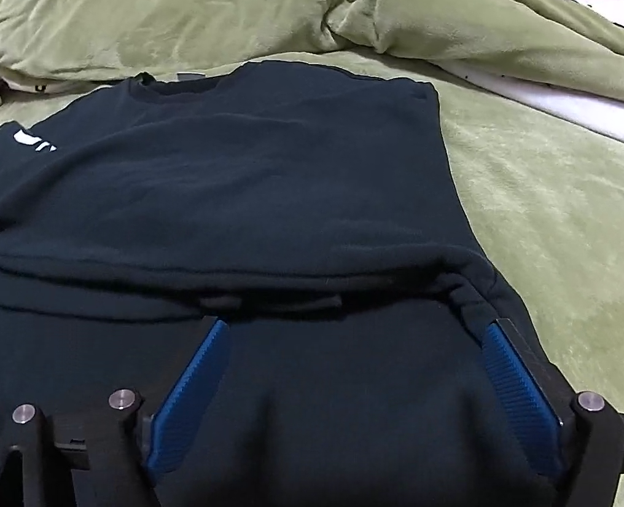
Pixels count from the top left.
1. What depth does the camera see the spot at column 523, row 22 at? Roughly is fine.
roughly 31 centimetres
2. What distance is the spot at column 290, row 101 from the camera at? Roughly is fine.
roughly 34 centimetres
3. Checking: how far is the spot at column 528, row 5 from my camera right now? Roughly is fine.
roughly 36 centimetres
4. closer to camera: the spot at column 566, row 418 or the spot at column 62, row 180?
the spot at column 566, row 418
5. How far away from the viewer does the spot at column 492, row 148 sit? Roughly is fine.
roughly 29 centimetres
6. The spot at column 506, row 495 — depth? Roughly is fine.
roughly 12 centimetres
